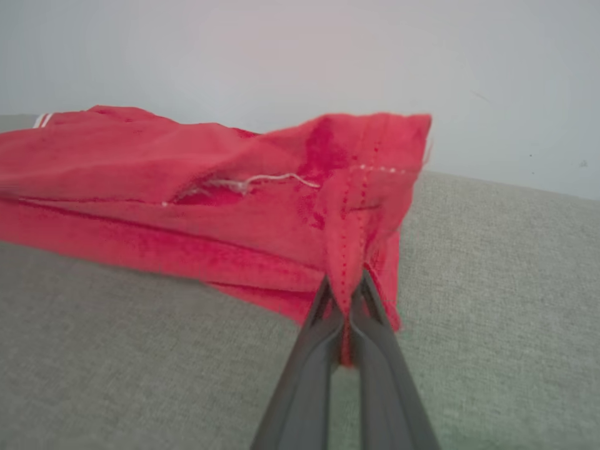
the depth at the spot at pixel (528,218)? About 21.7 cm from the camera.
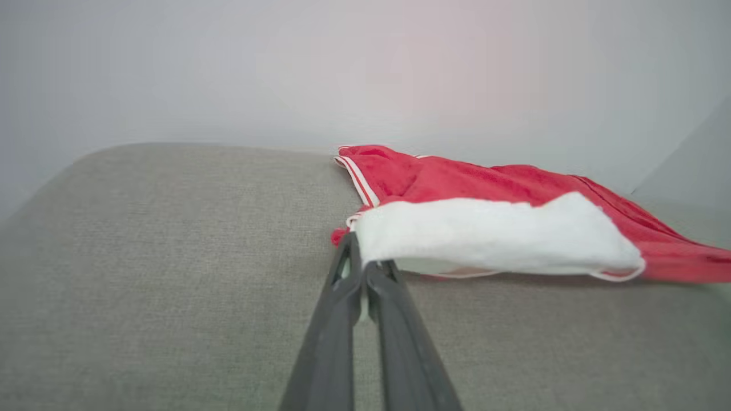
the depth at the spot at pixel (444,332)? About 19.7 cm from the camera.
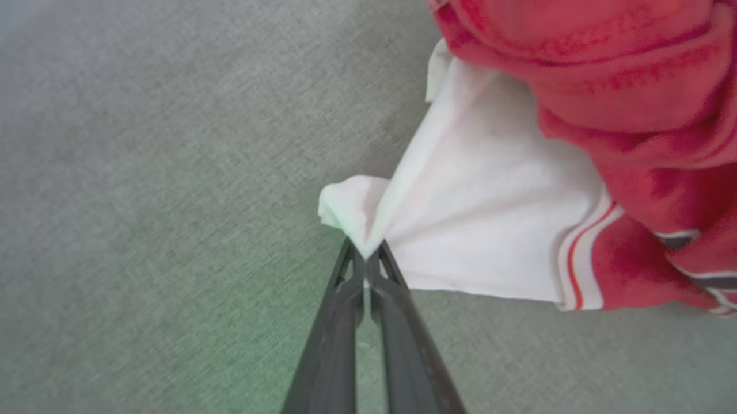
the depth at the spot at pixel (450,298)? About 11.6 cm from the camera.
